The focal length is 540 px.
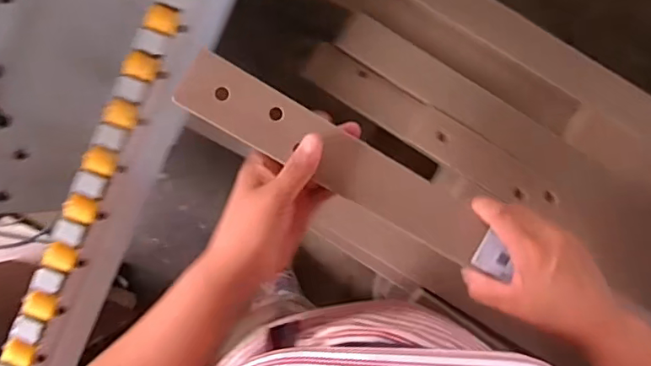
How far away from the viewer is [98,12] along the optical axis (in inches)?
34.68

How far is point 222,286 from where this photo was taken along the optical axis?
42.6 cm

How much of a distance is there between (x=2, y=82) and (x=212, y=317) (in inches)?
21.82

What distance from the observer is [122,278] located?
58.11 inches

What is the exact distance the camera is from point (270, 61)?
1393mm

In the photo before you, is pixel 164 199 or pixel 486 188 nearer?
pixel 486 188

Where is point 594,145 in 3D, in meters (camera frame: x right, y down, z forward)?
(0.331, -0.046, 0.663)

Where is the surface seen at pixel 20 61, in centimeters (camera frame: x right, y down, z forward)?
(-43.3, -17.3, 76.3)

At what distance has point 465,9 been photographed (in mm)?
673

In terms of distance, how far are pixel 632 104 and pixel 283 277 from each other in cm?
89.8

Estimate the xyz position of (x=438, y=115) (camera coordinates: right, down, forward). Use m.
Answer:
(0.137, -0.083, 0.656)

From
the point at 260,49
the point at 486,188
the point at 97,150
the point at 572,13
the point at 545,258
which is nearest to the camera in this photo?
the point at 545,258

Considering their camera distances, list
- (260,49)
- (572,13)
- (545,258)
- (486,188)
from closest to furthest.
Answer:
(545,258)
(486,188)
(260,49)
(572,13)

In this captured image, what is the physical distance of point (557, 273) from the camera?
1.474 ft

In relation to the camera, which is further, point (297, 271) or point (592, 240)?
point (297, 271)

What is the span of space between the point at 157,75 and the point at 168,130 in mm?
90

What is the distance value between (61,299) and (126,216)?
107 mm

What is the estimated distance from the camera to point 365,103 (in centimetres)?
66.9

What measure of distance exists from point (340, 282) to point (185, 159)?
0.542 metres

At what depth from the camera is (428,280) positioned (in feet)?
2.058

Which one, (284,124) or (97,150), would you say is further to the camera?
(97,150)

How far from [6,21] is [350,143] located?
0.533 m

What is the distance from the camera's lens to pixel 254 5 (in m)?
1.353
